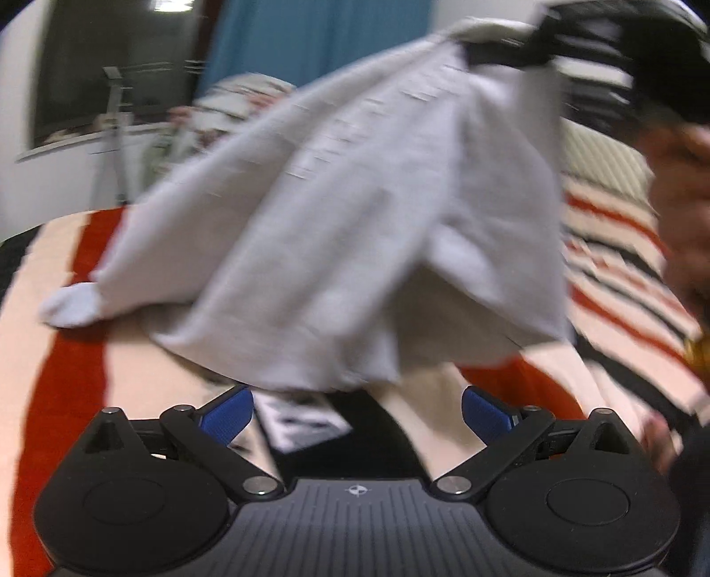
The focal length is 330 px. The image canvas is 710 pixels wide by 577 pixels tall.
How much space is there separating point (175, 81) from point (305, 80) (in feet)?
2.359

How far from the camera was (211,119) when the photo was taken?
1.005 metres

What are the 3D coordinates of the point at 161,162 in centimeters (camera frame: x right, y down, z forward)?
(-83.3, -62.2, 111.2)

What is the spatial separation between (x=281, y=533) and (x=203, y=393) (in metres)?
0.171

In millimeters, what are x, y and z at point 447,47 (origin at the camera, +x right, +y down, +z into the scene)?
(47, -141, 131)

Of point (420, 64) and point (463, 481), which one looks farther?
point (420, 64)

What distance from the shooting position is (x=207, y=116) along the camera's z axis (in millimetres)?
1005

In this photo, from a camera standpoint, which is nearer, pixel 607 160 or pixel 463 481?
pixel 463 481

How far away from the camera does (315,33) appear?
52.43 inches

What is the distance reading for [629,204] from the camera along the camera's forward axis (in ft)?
3.068

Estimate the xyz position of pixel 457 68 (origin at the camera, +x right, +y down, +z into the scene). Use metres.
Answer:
(0.052, -0.127, 0.134)

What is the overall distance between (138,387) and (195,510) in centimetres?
18.4

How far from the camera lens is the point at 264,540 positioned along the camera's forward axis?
0.045 metres

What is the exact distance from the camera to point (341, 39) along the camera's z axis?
1426 millimetres

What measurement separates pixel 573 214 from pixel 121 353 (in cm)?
132.3

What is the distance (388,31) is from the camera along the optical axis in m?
1.514

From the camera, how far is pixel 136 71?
1.058m

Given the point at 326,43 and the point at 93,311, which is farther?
the point at 326,43

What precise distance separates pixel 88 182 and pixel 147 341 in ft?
5.142

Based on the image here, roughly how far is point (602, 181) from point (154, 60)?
2222 millimetres

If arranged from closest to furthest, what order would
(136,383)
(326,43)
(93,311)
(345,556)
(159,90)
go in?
(345,556), (136,383), (93,311), (159,90), (326,43)

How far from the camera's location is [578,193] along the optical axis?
1044 mm

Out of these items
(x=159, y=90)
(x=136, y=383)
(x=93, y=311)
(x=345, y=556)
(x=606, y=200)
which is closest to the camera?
(x=345, y=556)
